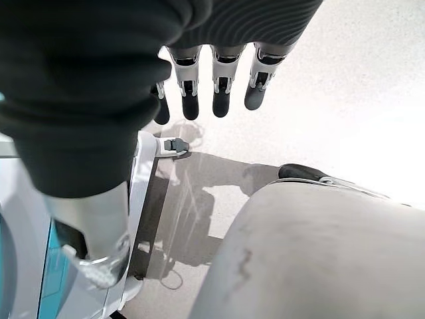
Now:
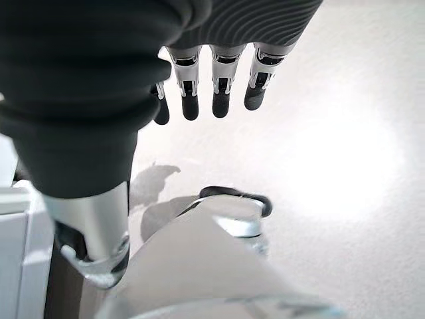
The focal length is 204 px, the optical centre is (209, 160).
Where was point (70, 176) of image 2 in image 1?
on the gripper
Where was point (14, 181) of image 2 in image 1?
hidden
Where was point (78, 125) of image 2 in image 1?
on the gripper
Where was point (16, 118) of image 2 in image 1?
on the gripper
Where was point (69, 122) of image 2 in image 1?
on the gripper
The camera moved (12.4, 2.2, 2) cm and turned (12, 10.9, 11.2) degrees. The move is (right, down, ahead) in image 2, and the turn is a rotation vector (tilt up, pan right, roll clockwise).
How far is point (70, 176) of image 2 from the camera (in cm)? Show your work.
Same point in image 1: it moves with the camera, so can't triangulate
Estimated depth ~ 5.4 cm
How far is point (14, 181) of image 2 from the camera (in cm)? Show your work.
Same point in image 1: hidden, so can't triangulate
Estimated depth ~ 47.6 cm
